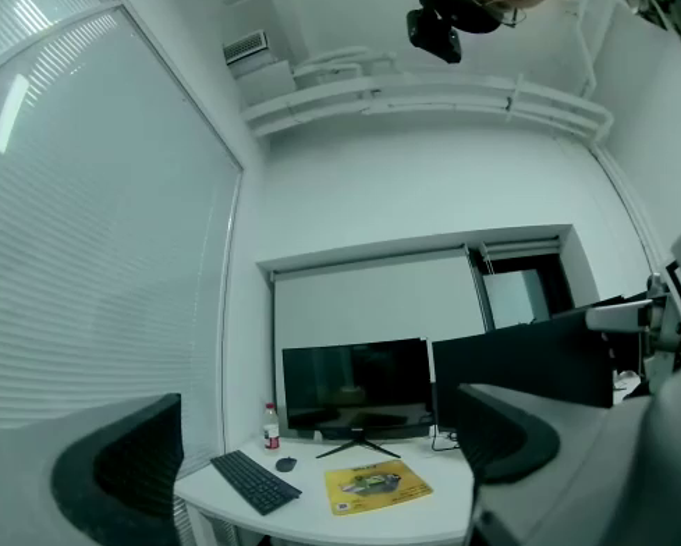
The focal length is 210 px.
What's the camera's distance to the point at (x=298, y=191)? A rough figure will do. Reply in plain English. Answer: It's about 1455 millimetres away.
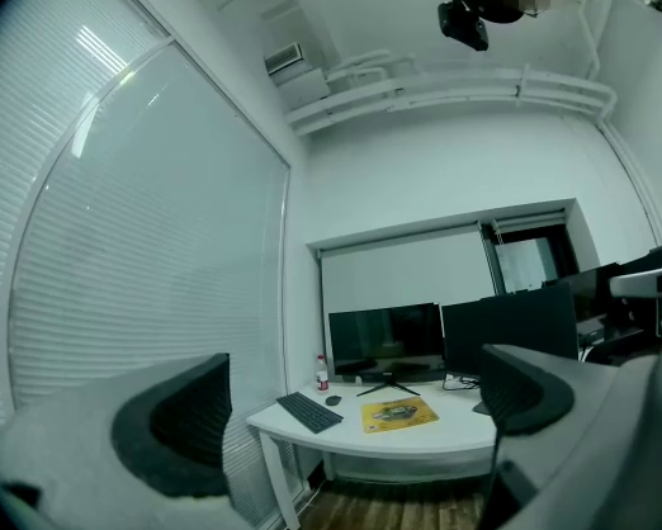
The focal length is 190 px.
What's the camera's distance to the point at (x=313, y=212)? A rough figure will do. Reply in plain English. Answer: It's about 1568 millimetres away.
